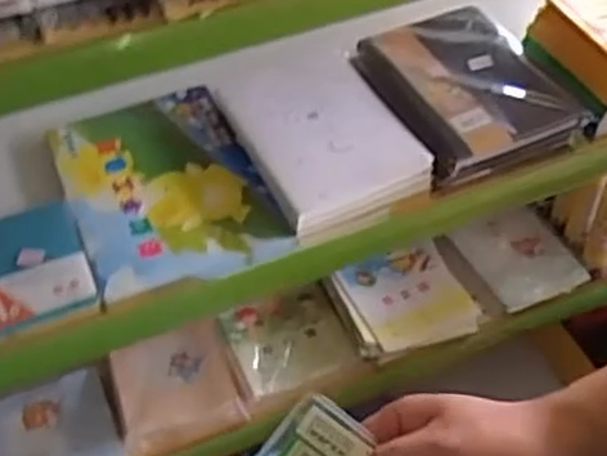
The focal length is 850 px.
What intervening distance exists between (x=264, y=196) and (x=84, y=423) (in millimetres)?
360

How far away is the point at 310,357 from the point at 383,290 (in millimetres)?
131

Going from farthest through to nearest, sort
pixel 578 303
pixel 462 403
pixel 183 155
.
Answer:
pixel 578 303 → pixel 183 155 → pixel 462 403

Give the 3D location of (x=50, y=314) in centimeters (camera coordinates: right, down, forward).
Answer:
(-22.2, 7.6, 74.1)

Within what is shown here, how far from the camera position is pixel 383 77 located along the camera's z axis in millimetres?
894

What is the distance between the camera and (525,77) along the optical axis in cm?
88.1

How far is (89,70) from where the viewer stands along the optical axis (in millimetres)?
561

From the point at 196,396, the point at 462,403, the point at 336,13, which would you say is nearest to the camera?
the point at 462,403

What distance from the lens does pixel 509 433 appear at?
0.41 meters

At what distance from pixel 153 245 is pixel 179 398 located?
0.27 meters

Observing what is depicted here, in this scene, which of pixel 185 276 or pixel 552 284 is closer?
pixel 185 276

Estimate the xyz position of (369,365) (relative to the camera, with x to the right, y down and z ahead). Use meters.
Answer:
(0.081, 0.167, 1.034)

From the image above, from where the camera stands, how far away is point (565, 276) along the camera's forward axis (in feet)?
3.67

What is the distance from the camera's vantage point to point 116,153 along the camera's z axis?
886 millimetres

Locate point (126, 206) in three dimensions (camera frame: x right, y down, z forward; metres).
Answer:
(-0.174, -0.021, 0.831)

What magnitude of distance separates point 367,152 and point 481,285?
0.36m

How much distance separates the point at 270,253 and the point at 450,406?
386 millimetres

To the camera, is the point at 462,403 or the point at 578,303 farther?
the point at 578,303

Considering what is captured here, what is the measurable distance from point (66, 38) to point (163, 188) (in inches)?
11.54

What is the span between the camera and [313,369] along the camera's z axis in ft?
3.37

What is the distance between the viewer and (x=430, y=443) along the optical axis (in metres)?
0.40

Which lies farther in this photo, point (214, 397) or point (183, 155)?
point (214, 397)

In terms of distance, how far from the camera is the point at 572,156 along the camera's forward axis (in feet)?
2.88
